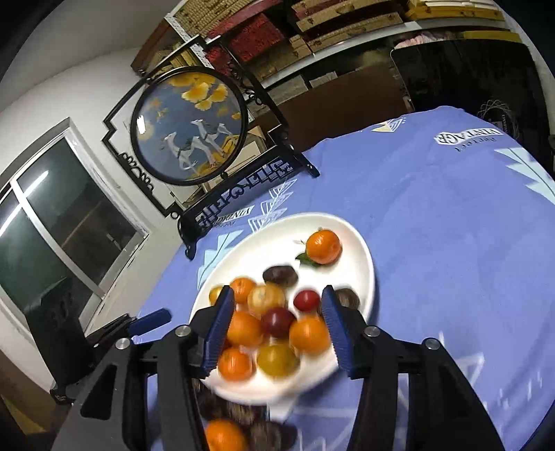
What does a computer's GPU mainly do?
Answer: A GPU mainly handles graphics and other highly parallel calculations.
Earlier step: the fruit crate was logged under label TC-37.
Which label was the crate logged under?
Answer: The crate was logged under label TC-37.
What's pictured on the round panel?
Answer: White birds and yellow flowers
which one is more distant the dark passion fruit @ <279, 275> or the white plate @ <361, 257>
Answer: The dark passion fruit.
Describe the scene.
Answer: A white dish of mixed fruit sits on a table covered with a blue cloth, with more fruit beside it. A round decorative panel in an ornate black frame stands behind the dish. Black gripper fingers reach in from the bottom, and stacked items fill shelves in the background.
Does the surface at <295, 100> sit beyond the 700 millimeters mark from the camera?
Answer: Yes.
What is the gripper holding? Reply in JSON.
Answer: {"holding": null}
